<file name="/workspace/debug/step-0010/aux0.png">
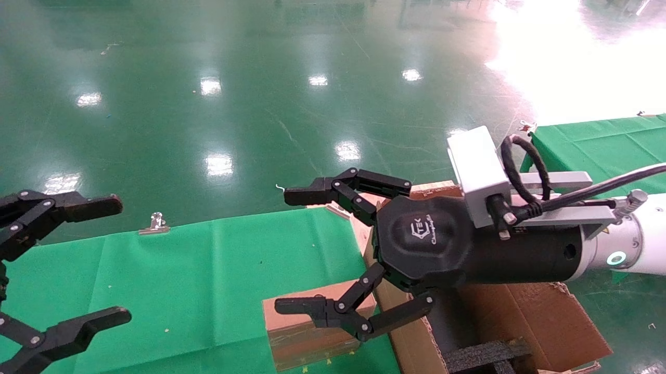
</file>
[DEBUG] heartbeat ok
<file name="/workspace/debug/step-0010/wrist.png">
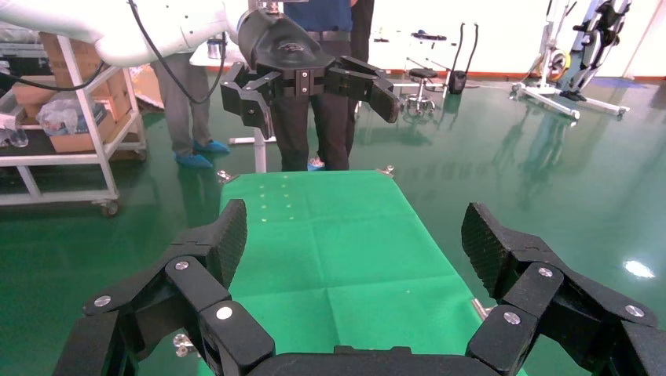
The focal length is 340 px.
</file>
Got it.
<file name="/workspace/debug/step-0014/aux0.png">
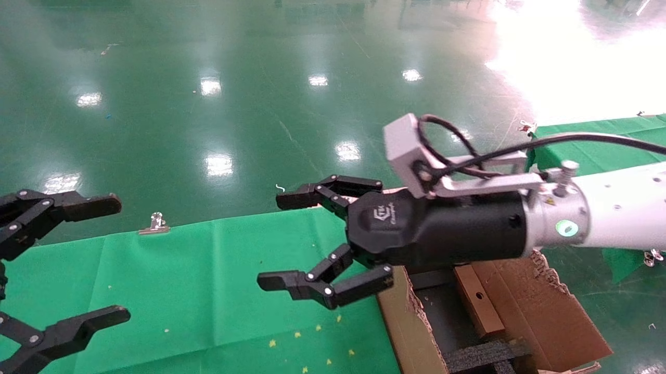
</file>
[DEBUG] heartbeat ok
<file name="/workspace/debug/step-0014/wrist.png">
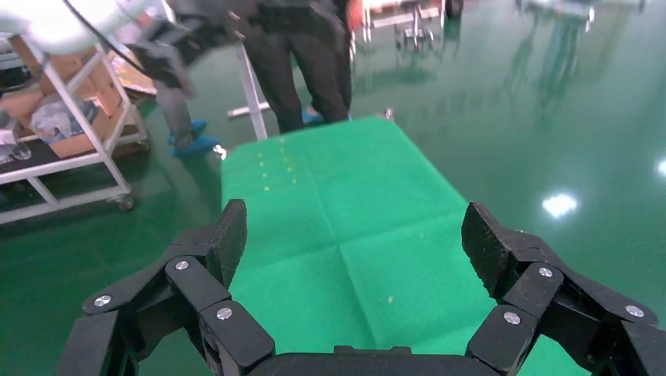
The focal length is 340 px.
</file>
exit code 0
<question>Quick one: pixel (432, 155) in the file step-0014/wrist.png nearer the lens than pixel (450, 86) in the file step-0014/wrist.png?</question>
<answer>yes</answer>
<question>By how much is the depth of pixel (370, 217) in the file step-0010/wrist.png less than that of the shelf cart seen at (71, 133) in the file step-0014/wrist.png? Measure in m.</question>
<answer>0.5</answer>
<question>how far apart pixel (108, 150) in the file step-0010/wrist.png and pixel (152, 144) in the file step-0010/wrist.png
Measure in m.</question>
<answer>0.7</answer>
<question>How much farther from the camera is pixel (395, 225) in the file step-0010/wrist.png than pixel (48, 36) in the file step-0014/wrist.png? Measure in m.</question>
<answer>0.5</answer>
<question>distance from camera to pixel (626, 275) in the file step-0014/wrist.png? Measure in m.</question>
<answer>1.1</answer>
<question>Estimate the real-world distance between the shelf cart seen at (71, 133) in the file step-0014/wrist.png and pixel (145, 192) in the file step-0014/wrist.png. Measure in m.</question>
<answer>0.4</answer>
